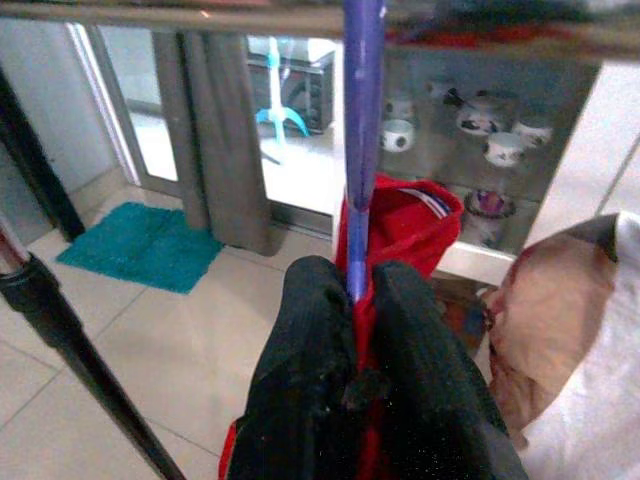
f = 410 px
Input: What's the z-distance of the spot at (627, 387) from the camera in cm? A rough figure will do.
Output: ~23 cm
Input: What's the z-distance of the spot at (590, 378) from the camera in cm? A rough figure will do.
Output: ~24 cm
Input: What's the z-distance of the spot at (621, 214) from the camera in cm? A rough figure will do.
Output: ~21 cm
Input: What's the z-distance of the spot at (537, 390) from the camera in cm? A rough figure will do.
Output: ~26 cm
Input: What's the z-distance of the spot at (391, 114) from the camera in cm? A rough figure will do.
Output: ~60 cm
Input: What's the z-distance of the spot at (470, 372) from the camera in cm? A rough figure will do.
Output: ~6 cm
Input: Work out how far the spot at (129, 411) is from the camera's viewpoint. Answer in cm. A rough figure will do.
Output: ~37 cm
